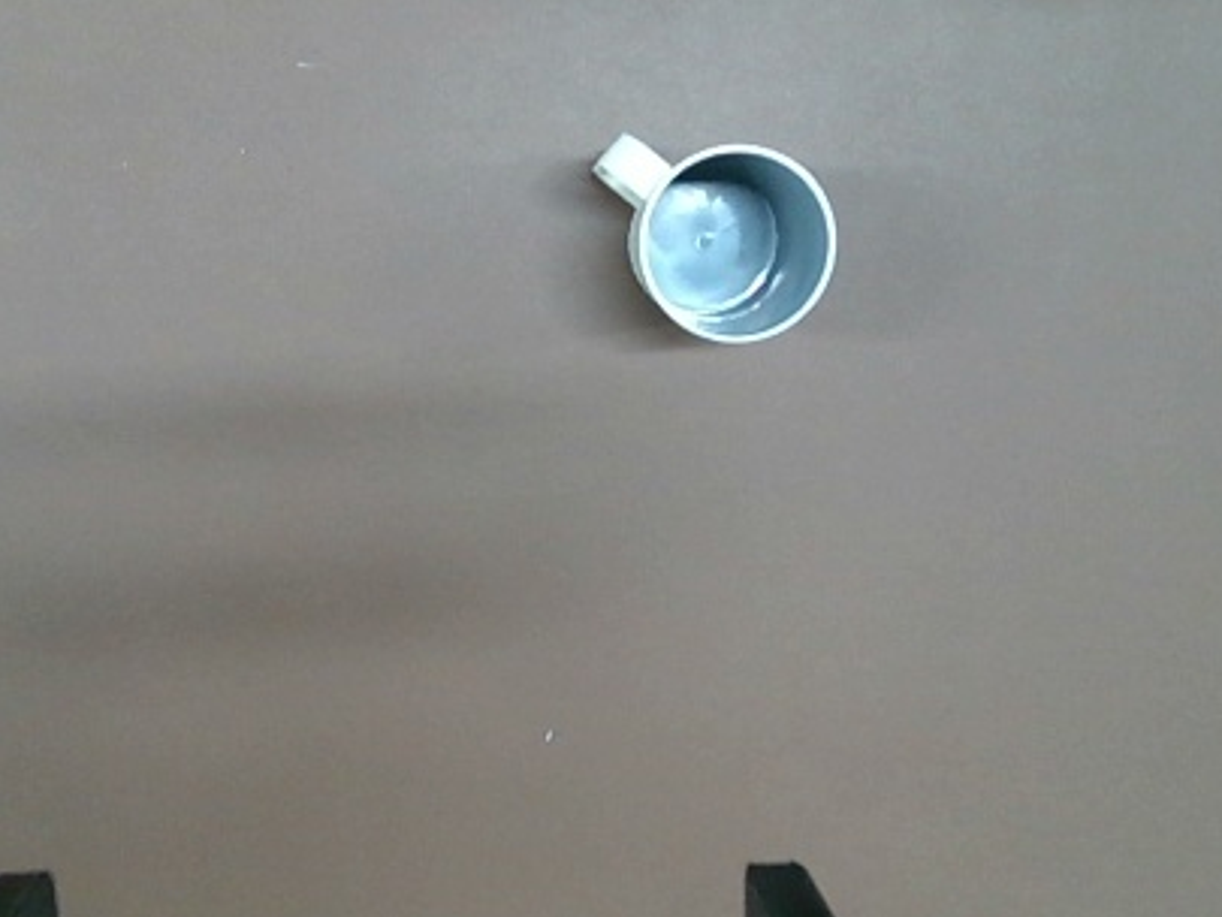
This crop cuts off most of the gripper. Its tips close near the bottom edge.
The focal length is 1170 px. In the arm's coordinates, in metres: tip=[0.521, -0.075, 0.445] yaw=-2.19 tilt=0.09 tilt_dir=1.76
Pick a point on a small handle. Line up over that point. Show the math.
Small handle: pixel (629, 167)
Where the gripper would land: (510, 416)
Gap right in the picture ≈ 0.058 m
Gap up in the picture ≈ 0.122 m
Picture right, in the arm's axes = (cos(yaw), sin(yaw)) = (cos(-2.19), sin(-2.19)) = (-0.580, -0.814)
Picture up, in the arm's axes = (-sin(yaw), cos(yaw)) = (0.814, -0.580)
Move = gap right × picture right + gap up × picture up = 0.058 × (-0.580, -0.814) + 0.122 × (0.814, -0.580) = (0.066, -0.118) m
Target = tip + move = (0.521, -0.075) + (0.066, -0.118) = (0.587, -0.193) m
Distance to move = √(0.066² + (-0.118)²) = 0.135 m
Lined up before moving (within 0.02 m)? 0.135 ≥ 0.02, so no
